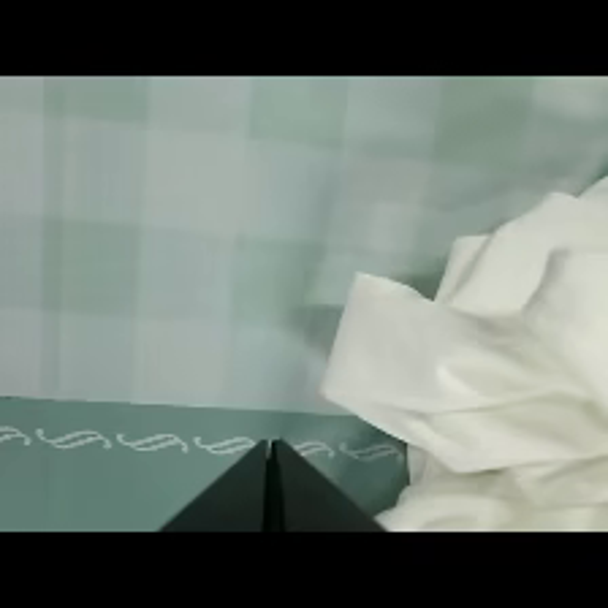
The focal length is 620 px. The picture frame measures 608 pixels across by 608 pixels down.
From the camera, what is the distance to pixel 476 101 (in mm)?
266

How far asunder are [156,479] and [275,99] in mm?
184

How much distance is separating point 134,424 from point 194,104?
146mm

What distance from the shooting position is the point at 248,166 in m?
0.264

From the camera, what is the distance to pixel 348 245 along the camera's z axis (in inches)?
11.07

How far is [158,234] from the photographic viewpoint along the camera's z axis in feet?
0.878

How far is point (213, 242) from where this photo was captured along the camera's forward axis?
10.72 inches

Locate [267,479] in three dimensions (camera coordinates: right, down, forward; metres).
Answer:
(0.001, 0.038, 0.169)

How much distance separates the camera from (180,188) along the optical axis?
263 mm

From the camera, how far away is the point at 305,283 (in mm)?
284

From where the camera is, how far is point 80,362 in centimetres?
28.1

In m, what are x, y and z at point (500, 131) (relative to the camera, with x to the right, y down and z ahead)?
(0.103, -0.090, 0.272)

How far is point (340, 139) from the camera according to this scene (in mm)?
266

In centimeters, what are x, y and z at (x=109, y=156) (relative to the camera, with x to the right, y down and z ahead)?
(-6.3, -7.4, 25.4)

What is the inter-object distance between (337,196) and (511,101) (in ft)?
0.275

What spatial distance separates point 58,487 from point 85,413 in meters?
0.041

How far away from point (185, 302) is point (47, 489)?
4.46 inches

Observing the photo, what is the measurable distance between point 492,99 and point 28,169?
19.6cm
